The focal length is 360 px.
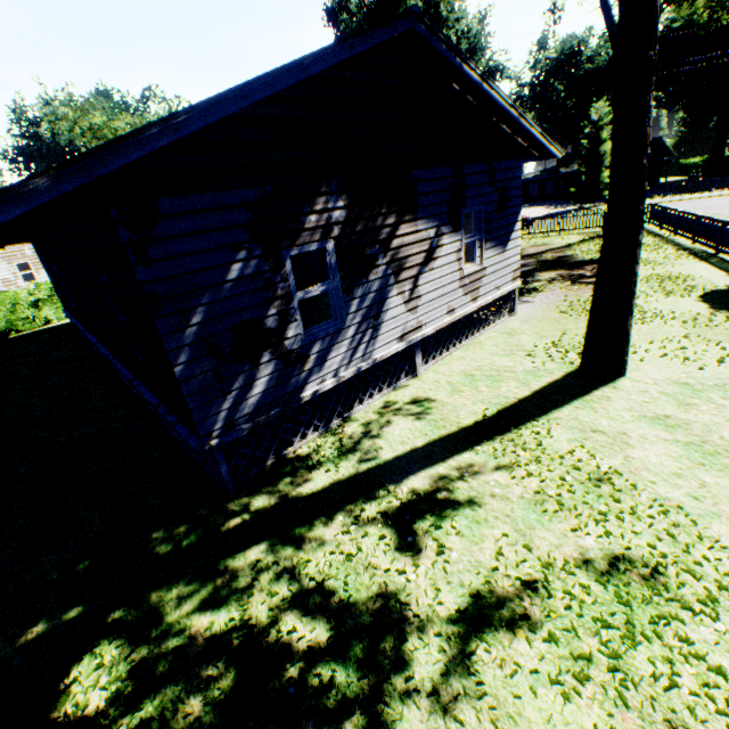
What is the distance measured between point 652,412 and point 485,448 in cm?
306

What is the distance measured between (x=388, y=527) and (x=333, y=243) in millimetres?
4662

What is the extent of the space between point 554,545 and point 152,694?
4.61m

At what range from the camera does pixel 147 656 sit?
3936 mm

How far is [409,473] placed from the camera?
5.91m

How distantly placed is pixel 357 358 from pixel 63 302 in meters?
18.6

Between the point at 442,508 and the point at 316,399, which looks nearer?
the point at 442,508

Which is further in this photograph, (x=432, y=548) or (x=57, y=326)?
(x=57, y=326)

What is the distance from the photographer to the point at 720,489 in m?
4.80

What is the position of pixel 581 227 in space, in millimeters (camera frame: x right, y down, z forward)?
(14567, -9214, 24469)

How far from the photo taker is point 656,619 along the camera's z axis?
11.7ft

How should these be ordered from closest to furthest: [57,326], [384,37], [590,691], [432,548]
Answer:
[590,691], [432,548], [384,37], [57,326]

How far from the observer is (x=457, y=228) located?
8.75 metres

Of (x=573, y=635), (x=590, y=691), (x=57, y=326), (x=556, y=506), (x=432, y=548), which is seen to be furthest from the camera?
(x=57, y=326)

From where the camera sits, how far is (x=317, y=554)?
4789 millimetres

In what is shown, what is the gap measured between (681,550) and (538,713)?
8.25 ft

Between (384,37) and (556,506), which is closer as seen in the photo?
(556,506)

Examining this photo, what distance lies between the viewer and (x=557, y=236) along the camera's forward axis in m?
24.3

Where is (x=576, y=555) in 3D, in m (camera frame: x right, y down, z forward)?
(2.49, 2.23, 4.27)

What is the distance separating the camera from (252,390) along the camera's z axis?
592cm

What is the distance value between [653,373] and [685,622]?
5.53 metres

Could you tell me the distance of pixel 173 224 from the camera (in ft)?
15.3

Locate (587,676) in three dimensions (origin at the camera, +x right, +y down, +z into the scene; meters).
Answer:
(1.96, 2.74, 3.20)
